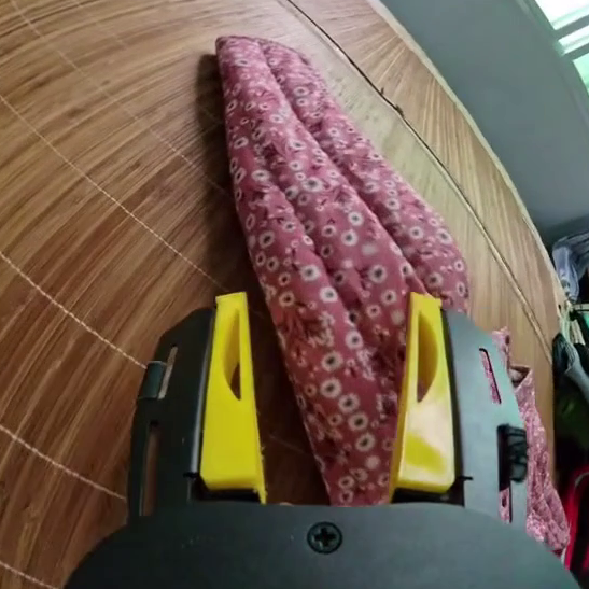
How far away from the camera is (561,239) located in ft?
5.641

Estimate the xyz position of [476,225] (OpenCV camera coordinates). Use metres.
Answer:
(0.375, -0.146, 0.554)

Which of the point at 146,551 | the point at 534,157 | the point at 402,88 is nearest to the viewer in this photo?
the point at 146,551

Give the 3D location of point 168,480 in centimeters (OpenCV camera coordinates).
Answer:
(-3.1, 4.4, 6.2)

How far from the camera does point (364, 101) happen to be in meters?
0.418

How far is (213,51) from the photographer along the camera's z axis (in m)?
0.259

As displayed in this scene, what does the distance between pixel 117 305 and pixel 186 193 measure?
90 mm

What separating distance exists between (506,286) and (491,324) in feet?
0.659

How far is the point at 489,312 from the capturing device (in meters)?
0.461

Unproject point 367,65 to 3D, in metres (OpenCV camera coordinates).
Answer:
(0.135, -0.459, 0.498)

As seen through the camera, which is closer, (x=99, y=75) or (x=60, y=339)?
(x=60, y=339)

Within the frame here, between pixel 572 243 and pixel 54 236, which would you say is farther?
pixel 572 243

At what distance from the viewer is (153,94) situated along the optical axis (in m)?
0.205

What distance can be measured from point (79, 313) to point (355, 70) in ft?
1.824

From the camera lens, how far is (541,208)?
69.53 inches

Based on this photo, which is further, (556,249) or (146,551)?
(556,249)

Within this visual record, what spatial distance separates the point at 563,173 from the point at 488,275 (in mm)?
1952

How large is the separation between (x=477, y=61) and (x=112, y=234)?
2.028m

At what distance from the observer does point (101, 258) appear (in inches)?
5.98

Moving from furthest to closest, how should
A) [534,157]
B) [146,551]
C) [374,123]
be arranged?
[534,157]
[374,123]
[146,551]

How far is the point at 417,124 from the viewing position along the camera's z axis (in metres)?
0.536

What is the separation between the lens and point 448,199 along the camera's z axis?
1.610 ft
